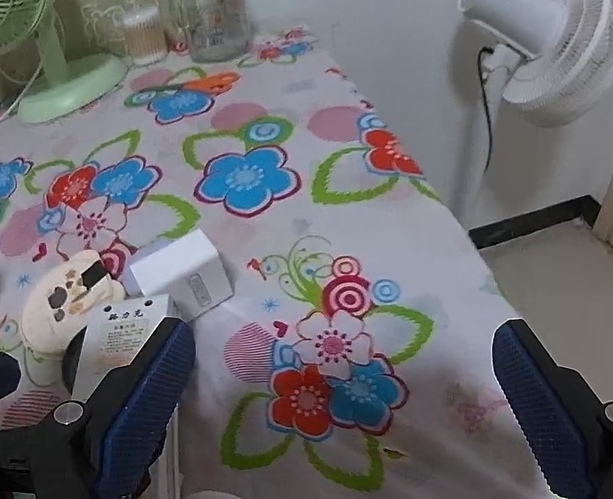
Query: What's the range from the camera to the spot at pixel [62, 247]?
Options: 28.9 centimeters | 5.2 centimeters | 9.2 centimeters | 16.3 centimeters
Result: 28.9 centimeters
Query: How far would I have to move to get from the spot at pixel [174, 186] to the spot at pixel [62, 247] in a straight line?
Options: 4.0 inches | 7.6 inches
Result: 4.0 inches
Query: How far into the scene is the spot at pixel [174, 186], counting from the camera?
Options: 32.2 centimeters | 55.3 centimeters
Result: 32.2 centimeters
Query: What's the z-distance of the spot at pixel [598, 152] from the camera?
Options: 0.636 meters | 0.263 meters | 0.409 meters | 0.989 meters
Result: 0.989 meters
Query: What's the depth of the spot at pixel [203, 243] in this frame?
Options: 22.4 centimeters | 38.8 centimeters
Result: 22.4 centimeters
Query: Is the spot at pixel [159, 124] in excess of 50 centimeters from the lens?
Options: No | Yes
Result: No
